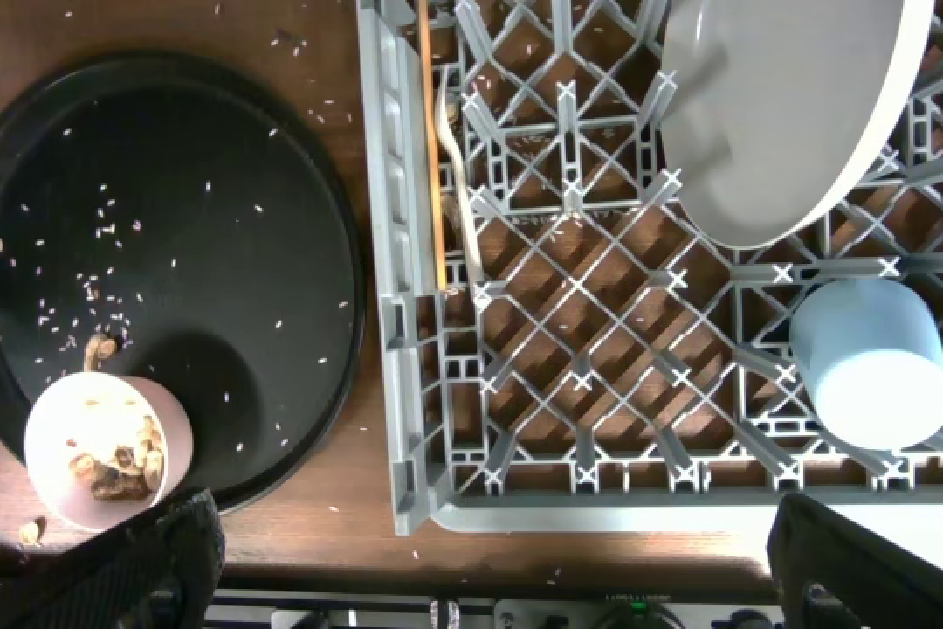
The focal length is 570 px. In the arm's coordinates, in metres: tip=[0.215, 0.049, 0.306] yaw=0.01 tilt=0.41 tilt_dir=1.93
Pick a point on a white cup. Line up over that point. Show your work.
White cup: at (867, 346)
Spot straight below the gripper: (553, 342)
Gap right in the picture ≈ 0.160 m
Gap up in the picture ≈ 0.010 m
Picture right, in the arm's axes = (cos(yaw), sin(yaw)) = (cos(0.01), sin(0.01)) = (1.000, 0.010)
Picture up, in the arm's axes = (-sin(yaw), cos(yaw)) = (-0.010, 1.000)
Move = gap right × picture right + gap up × picture up = 0.160 × (1.000, 0.010) + 0.010 × (-0.010, 1.000) = (0.160, 0.012) m
New position = tip + move = (0.215, 0.049) + (0.160, 0.012) = (0.375, 0.061) m
Length of the move = √(0.160² + 0.012²) = 0.160 m
Lined up to begin with (within 0.02 m)? 0.160 ≥ 0.02, so no
